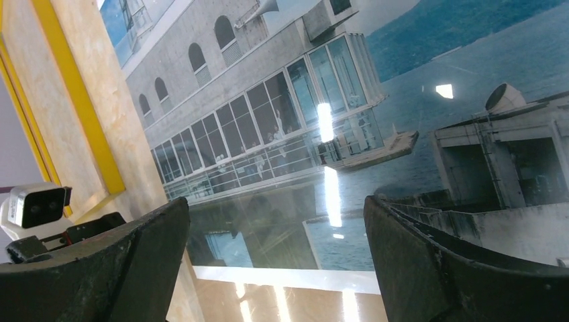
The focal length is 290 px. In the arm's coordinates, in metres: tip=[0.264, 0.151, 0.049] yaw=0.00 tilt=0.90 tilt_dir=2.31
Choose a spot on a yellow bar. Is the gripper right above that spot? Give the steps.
Yellow bar: at (62, 53)
Going straight down, the gripper lands at: (312, 187)
Error right in the picture ≈ -0.381 m
Error up in the picture ≈ 0.099 m
Picture right, in the arm's axes = (cos(yaw), sin(yaw)) = (cos(0.00), sin(0.00)) = (1.000, 0.000)
Picture up, in the arm's axes = (-sin(yaw), cos(yaw)) = (0.000, 1.000)
Move = error right × picture right + error up × picture up = -0.381 × (1.000, 0.000) + 0.099 × (0.000, 1.000) = (-0.381, 0.099) m
Goal = tip + move = (0.264, 0.151) + (-0.381, 0.099) = (-0.117, 0.250) m
Distance to move = √((-0.381)² + 0.099²) = 0.394 m
Lined up (within 0.02 m)? 0.394 ≥ 0.02, so no
